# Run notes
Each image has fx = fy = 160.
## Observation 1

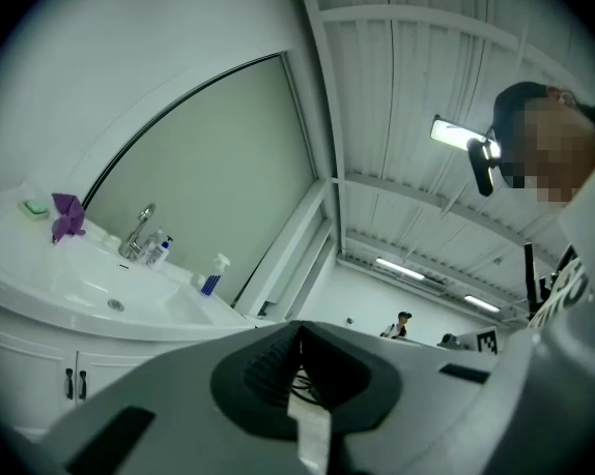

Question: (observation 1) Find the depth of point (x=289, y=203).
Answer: ~6.0ft

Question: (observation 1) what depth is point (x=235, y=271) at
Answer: ~4.7ft

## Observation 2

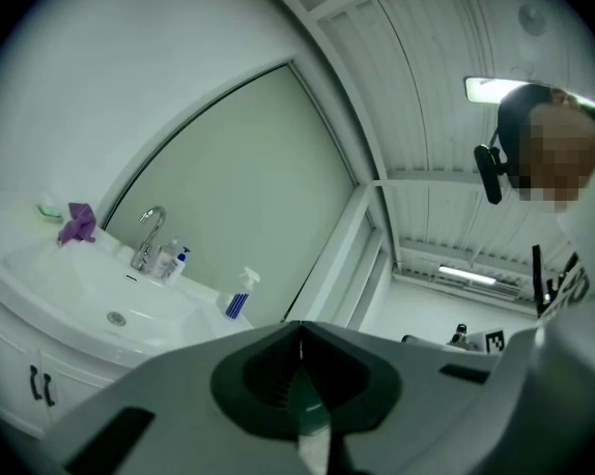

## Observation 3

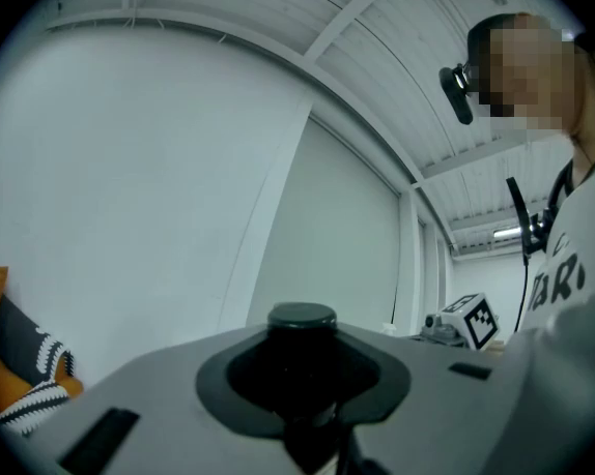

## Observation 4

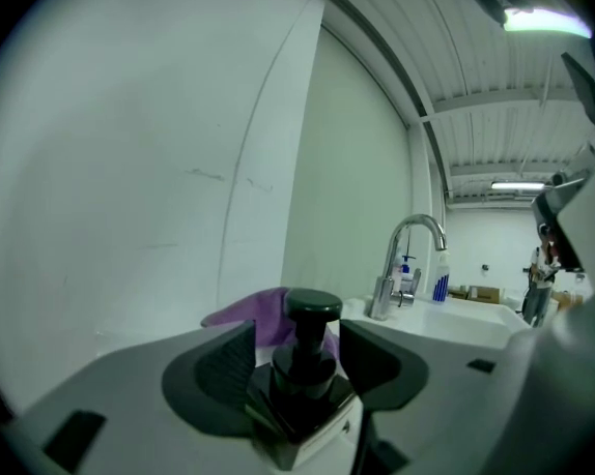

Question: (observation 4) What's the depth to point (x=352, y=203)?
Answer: ~2.2ft

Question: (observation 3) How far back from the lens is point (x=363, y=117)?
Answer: ~4.0ft

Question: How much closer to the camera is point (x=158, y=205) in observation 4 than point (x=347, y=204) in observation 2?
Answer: 5.4ft

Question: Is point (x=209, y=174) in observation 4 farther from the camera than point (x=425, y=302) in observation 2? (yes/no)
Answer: no

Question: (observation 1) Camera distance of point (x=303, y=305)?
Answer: ~10.1ft

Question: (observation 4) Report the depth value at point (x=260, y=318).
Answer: ~0.6ft

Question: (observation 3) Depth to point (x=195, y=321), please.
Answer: ~1.4ft

